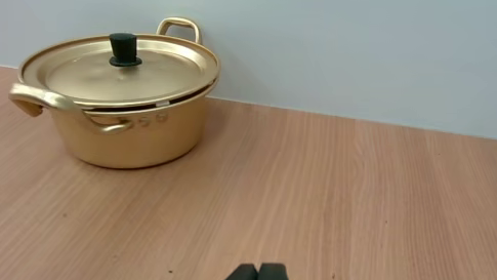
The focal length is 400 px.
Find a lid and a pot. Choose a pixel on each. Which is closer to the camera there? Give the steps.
Lid: pixel (120, 70), depth ≈ 35.2 cm
Pot: pixel (124, 95), depth ≈ 31.7 cm
Comparison: 31.7 < 35.2
Answer: pot
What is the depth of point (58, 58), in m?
0.375
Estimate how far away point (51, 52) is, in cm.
37.6
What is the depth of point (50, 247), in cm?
27.9
